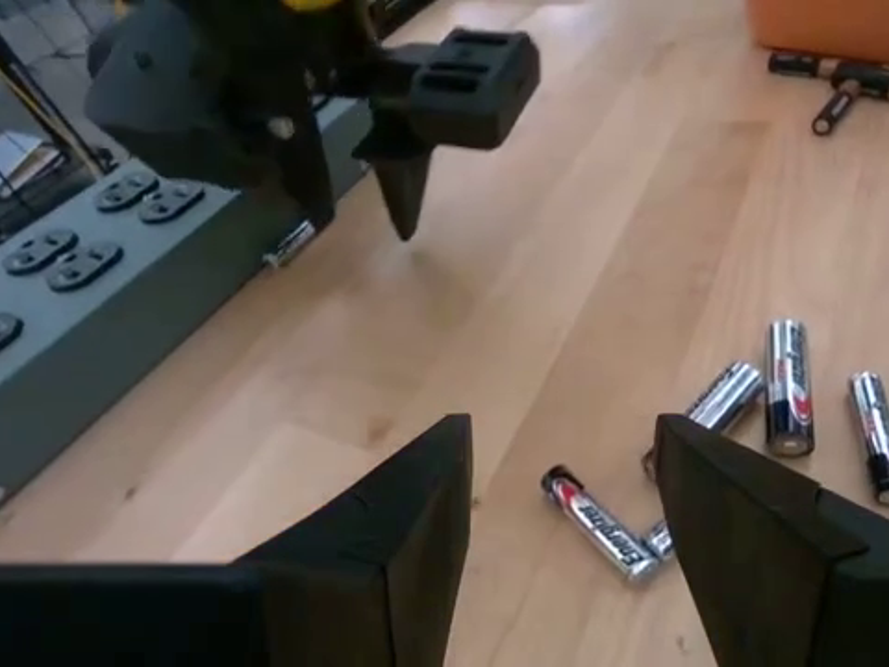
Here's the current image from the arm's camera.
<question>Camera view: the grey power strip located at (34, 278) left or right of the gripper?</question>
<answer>Left.</answer>
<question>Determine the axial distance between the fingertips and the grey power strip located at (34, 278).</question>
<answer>17 cm more.</answer>
